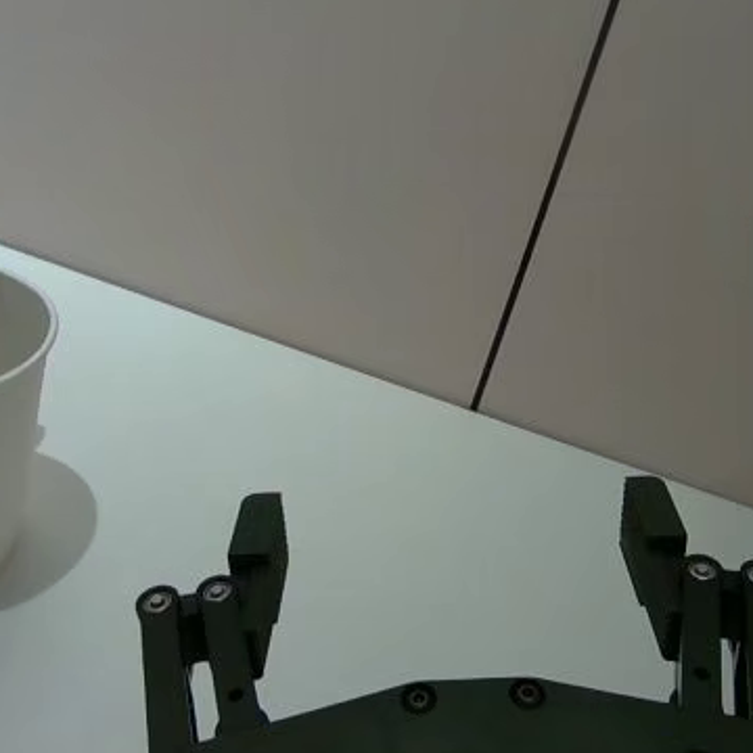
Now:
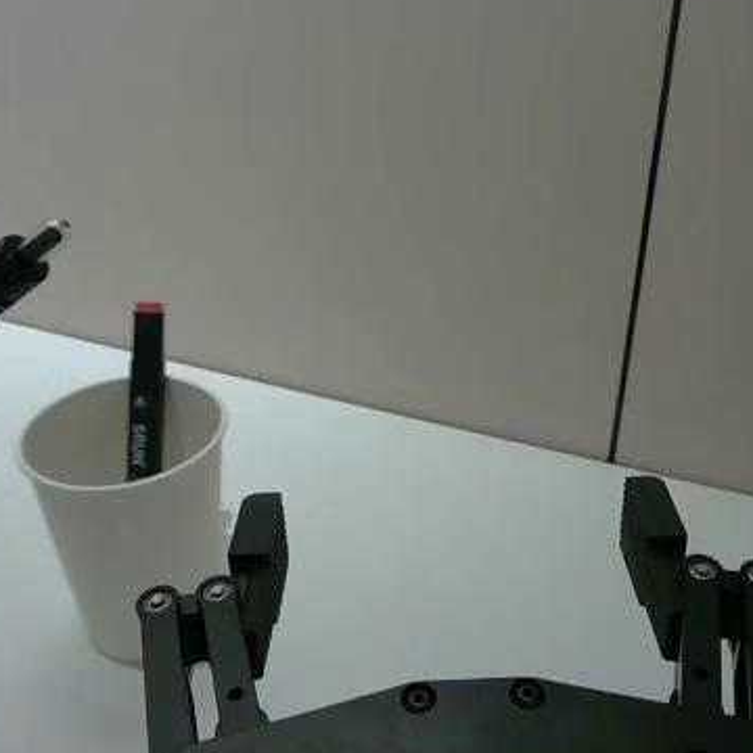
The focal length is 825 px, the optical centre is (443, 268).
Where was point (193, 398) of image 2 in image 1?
[15, 296]
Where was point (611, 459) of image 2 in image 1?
[475, 407]
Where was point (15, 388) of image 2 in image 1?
out of view
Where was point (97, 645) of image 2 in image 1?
out of view
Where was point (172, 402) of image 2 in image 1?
out of view
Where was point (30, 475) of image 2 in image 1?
out of view
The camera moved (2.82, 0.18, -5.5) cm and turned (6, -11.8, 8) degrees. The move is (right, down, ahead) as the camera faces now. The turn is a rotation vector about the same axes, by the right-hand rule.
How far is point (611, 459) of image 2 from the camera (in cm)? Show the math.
Same point in image 1: (475, 407)
Lens distortion: small
With the camera's turn undone = (475, 407) rotated by (-6, 11.8, -8) degrees = (678, 485)
Disparity in x = 678 - 611 = 67 px
Pixels from centre = 678 - 443 = 235 px
Depth = (focal length * move right - pixels from centre * move ahead) / disparity = (825 * 2.82 - 235 * (-5.5)) / 67 = (2326.5 - (-1292.5)) / 67 = 3619 / 67 = 54.0 cm
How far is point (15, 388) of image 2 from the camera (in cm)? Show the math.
Same point in image 1: out of view, so can't triangulate
Depth by eye ≈ 58.2 cm
